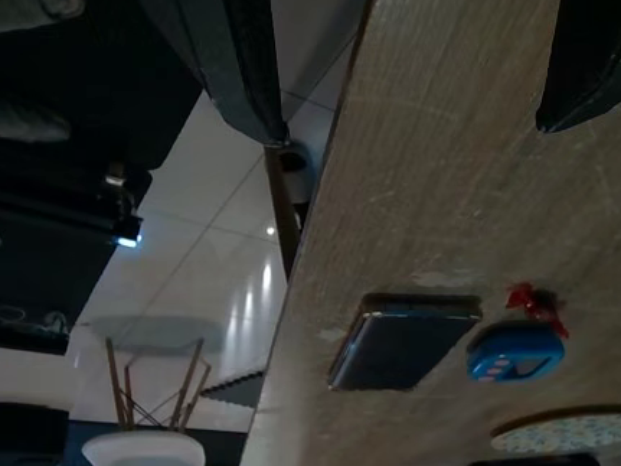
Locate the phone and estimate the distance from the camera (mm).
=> x=399, y=344, 390 millimeters
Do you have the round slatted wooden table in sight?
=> no
